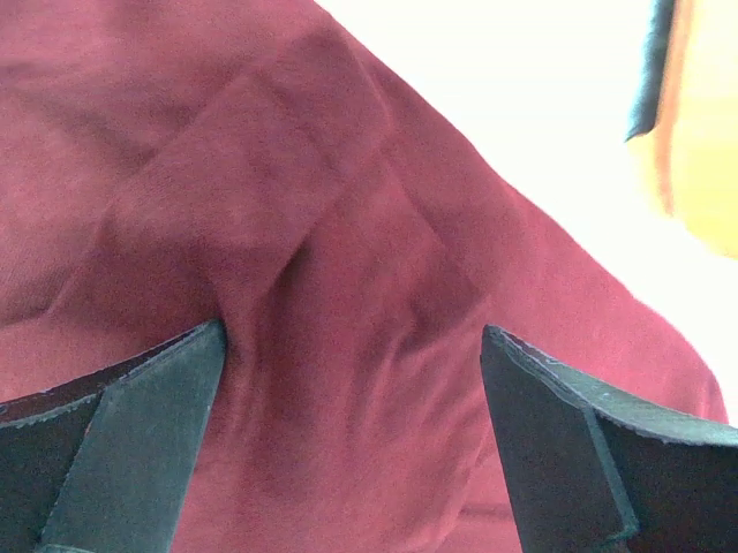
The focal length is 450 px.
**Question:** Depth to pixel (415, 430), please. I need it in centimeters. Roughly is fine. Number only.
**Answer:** 19

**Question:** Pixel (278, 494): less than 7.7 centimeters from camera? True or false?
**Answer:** False

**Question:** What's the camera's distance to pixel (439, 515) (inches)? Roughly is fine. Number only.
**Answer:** 8

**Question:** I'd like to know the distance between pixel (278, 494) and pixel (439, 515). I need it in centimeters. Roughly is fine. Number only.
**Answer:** 9

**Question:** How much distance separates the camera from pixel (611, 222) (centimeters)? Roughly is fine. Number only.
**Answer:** 21

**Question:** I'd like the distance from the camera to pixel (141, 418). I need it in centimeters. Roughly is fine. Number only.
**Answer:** 10

